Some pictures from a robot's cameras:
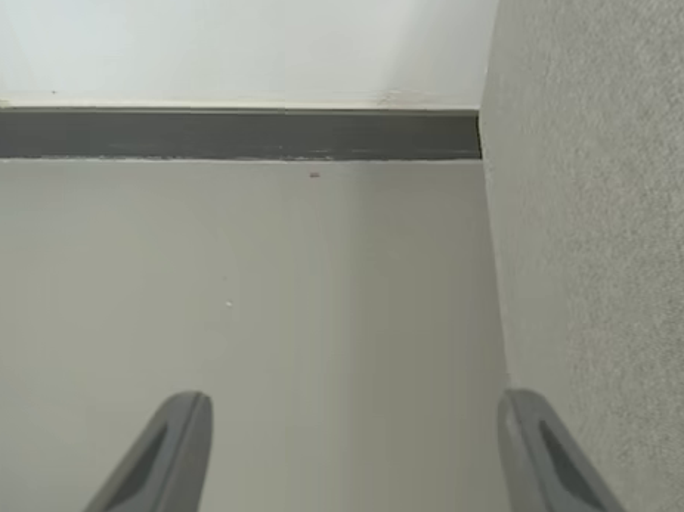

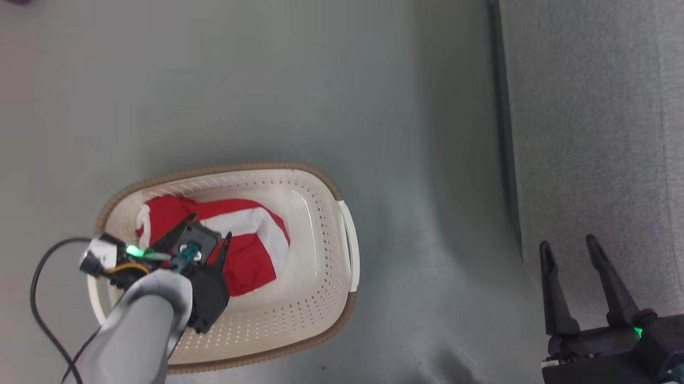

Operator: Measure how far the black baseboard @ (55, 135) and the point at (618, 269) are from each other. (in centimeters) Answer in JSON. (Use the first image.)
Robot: {"estimate_cm": 54.6}
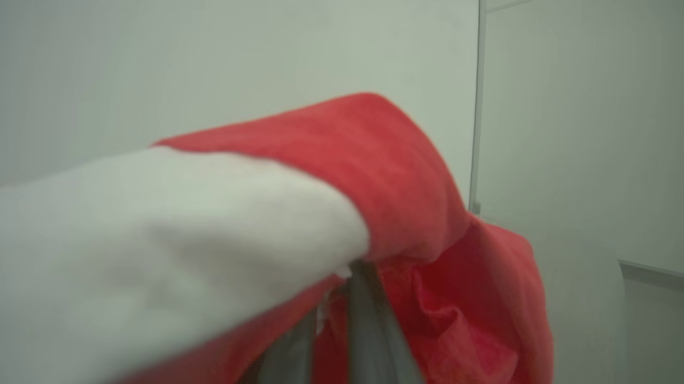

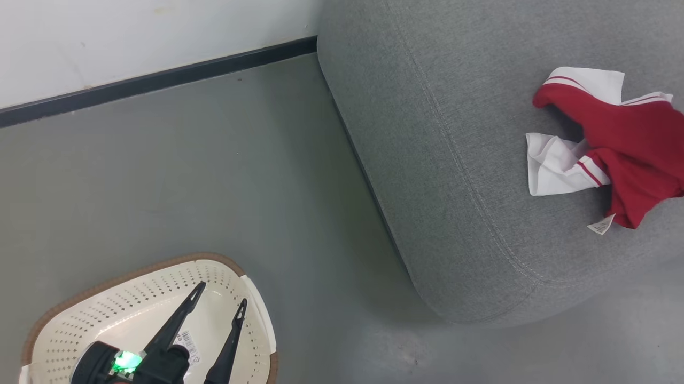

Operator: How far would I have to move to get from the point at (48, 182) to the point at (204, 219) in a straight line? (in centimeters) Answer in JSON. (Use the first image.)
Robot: {"estimate_cm": 14.7}
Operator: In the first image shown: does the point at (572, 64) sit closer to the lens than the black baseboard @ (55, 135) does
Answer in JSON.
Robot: {"estimate": true}
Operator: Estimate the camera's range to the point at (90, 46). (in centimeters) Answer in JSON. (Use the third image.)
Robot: {"estimate_cm": 30.5}
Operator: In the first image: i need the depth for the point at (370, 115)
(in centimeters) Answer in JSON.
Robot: {"estimate_cm": 60.4}
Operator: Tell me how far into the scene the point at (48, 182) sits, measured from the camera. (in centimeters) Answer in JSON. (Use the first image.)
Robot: {"estimate_cm": 64.2}
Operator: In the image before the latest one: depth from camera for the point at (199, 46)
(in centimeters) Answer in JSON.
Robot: {"estimate_cm": 38.4}
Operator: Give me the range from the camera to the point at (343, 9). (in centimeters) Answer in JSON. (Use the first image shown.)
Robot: {"estimate_cm": 54.6}
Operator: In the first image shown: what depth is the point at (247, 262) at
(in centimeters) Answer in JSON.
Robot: {"estimate_cm": 57.0}
